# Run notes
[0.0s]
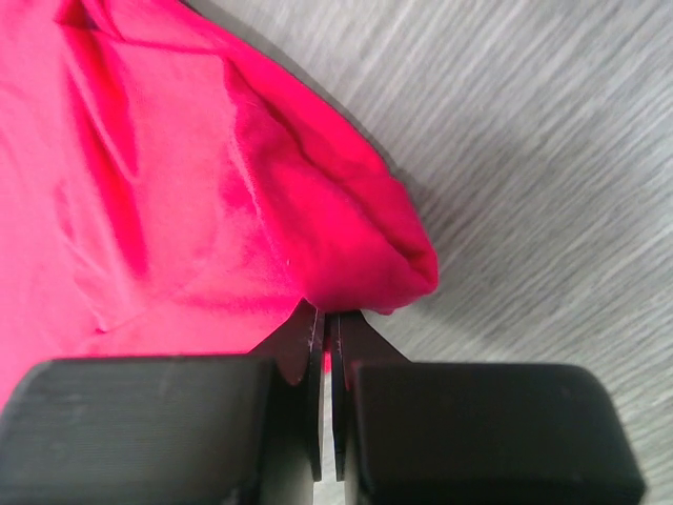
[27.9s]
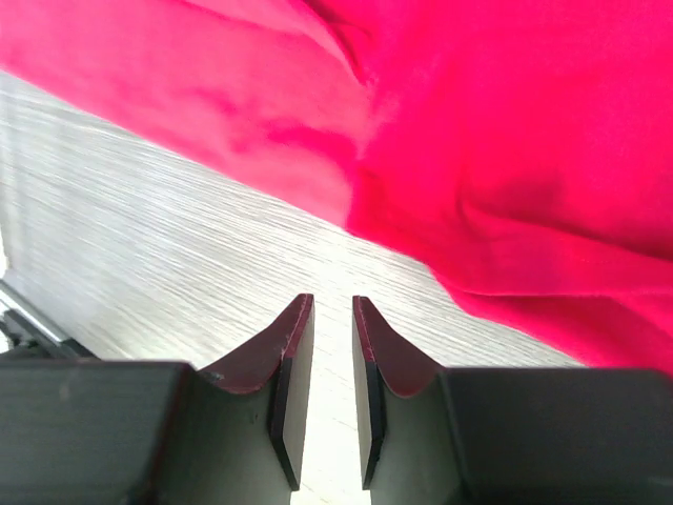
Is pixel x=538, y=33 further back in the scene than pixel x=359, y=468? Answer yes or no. No
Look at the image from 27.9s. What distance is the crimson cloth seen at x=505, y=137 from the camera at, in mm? It's about 155 mm away.
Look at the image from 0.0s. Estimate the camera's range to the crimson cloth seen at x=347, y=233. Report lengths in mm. It's roughly 133 mm from the lens.
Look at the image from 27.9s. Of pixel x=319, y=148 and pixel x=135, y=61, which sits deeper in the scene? The more distant is pixel x=135, y=61.
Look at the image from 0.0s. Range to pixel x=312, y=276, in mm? Roughly 125 mm.
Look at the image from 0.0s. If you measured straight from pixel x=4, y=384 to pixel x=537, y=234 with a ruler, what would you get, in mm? Approximately 441 mm.
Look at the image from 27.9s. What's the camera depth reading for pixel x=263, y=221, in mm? Looks like 239 mm.
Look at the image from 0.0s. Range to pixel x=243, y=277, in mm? 177 mm.
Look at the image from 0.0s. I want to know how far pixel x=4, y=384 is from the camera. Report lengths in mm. It's 358 mm away.
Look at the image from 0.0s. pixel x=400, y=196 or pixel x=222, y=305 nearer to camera Pixel x=400, y=196 is the nearer one.
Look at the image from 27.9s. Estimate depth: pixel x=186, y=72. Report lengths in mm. It's 245 mm away.
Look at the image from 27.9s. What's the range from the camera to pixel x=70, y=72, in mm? Looks like 314 mm.
